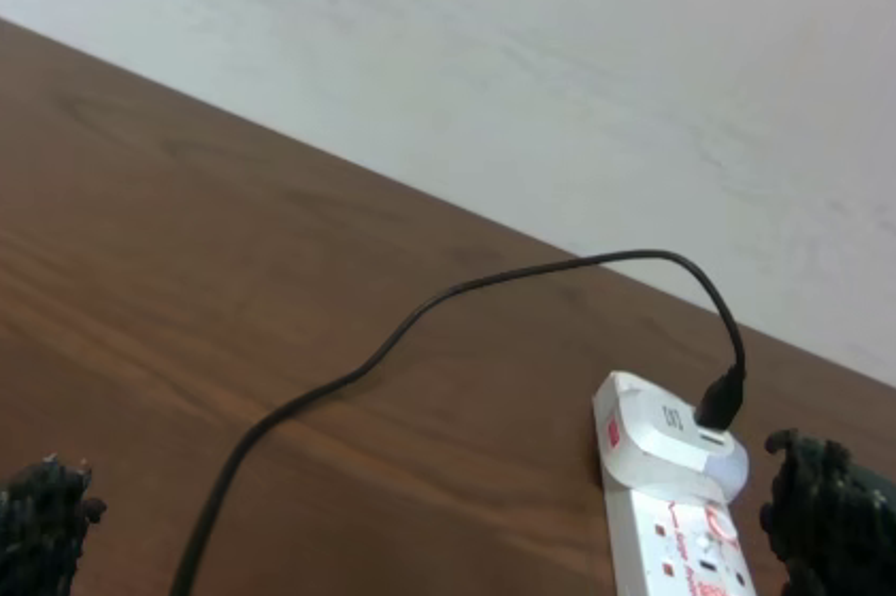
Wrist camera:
how much further does the gripper need to advance to be level with the white adapter -> About 198 millimetres.
How far left or right of the fingertips is the white adapter? -> 129 millimetres right.
